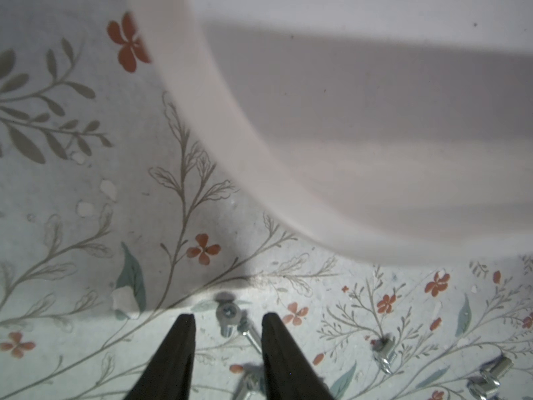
[request] Given the gripper's current pointing direction, how far ahead of the fingertips is the screw located at [229, 313]? No need to be exact.
[reply] Around 9 mm to go.
